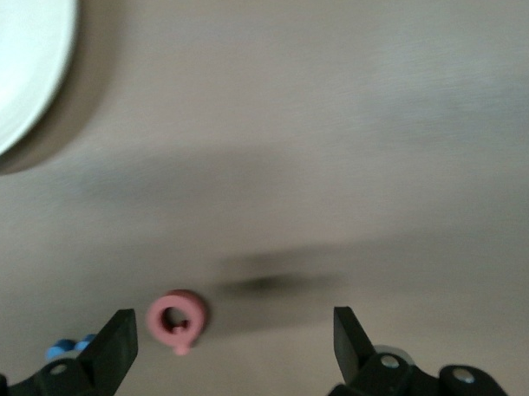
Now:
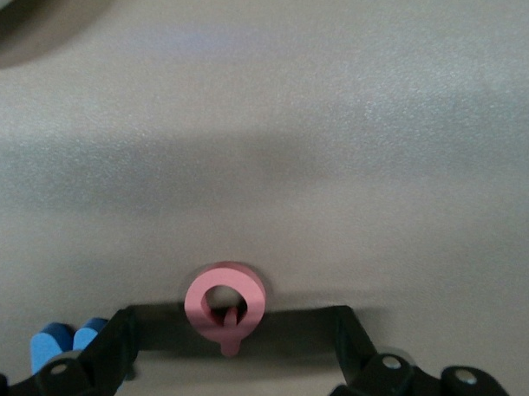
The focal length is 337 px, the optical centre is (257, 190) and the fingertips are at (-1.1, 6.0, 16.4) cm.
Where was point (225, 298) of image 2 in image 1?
[177, 315]
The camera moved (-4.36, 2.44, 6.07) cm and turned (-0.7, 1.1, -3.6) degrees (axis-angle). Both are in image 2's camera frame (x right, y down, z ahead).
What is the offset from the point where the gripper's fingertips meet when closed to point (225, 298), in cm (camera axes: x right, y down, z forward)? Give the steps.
Same point in image 1: (177, 315)
Lens distortion: small
Corrected for the turn = (177, 315) rotated by (0.7, -1.1, 3.6) degrees = (163, 305)
Disparity in x = 163 - 225 = -62 px
Pixels from centre = 163 - 257 = -94 px
Depth = (focal length × move right - pixels from centre × move ahead) / disparity = (337 × (-4.36) - (-94) × 6.07) / (-62) = (-1469.32 - (-570.58)) / (-62) = -898.74 / (-62) = 14.5 cm
Right of the camera = (x - centre x) × depth / focal length = (225 - 257) × 14.5 / 337 = -1.4 cm
Down from the camera = (y - centre y) × depth / focal length = (298 - 190) × 14.5 / 337 = 4.6 cm
Offset = (right, down, depth) - fingertips = (-1.4, 4.6, 14.5) - (-1.1, 6.0, 16.4) = (-0.3, -1.4, -1.9) cm
Between the fingers? maybe
